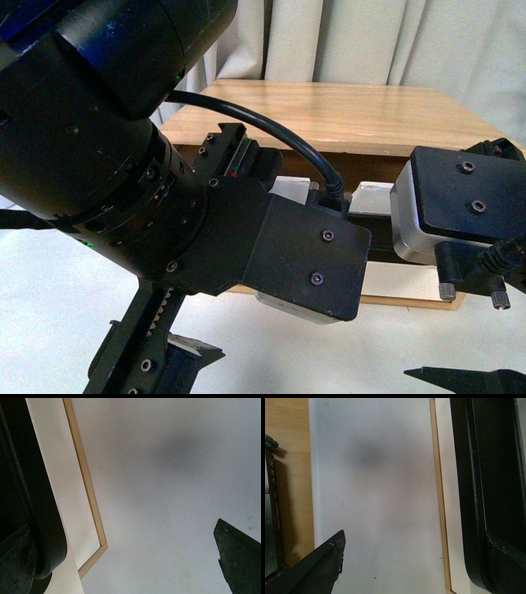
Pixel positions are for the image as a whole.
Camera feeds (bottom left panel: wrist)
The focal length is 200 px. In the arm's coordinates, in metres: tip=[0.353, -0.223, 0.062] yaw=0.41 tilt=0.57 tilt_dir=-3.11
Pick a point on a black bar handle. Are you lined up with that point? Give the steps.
Black bar handle: pixel (32, 499)
Spot straight below the gripper: (184, 470)
Error right in the picture ≈ -0.027 m
Error up in the picture ≈ 0.018 m, after correcting for the viewing angle (in raw pixels, the point is below the landing spot)
Picture right, in the arm's axes = (cos(yaw), sin(yaw)) = (cos(0.41), sin(0.41)) = (0.917, 0.399)
Picture up, in the arm's axes = (-sin(yaw), cos(yaw)) = (-0.399, 0.917)
Move = error right · picture right + error up · picture up = -0.027 · (0.917, 0.399) + 0.018 · (-0.399, 0.917) = (-0.032, 0.006) m
Target = tip + move = (0.353, -0.223) + (-0.032, 0.006) = (0.321, -0.217) m
Distance to move = √((-0.032)² + 0.006²) = 0.033 m
Lined up (within 0.02 m)? 0.033 ≥ 0.02, so no
